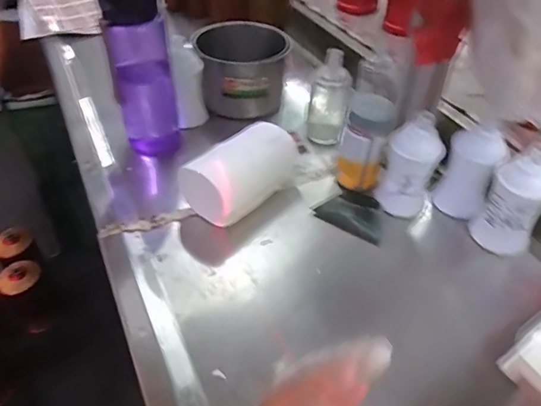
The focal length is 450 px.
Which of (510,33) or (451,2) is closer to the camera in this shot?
(510,33)

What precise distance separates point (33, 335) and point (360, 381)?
98.5 cm

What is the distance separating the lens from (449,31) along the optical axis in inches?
18.78

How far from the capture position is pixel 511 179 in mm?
451

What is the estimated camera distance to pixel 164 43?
54.0cm

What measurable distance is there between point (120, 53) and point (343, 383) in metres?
0.461

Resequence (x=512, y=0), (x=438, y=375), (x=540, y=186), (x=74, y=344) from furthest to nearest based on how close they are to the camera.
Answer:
1. (x=74, y=344)
2. (x=438, y=375)
3. (x=540, y=186)
4. (x=512, y=0)

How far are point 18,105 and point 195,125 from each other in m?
1.564

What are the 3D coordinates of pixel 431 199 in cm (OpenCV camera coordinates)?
(19.3, -0.5, 54.2)

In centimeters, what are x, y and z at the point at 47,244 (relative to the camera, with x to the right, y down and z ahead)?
(-75.4, 14.1, 152.5)

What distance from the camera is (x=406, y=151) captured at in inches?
18.84

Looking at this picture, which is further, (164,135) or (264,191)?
(164,135)

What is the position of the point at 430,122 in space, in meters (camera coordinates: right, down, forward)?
(0.164, -0.082, 0.465)

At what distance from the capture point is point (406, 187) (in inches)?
19.82

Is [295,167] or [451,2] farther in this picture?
[295,167]

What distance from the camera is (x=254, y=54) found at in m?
0.660

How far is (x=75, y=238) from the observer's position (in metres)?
1.560

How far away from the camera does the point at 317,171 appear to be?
0.598m

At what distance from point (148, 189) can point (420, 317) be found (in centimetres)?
38.7

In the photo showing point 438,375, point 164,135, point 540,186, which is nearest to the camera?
point 540,186

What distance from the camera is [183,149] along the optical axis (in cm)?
61.7

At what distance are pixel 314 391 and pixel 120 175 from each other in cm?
48.2

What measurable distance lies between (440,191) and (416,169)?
0.064m
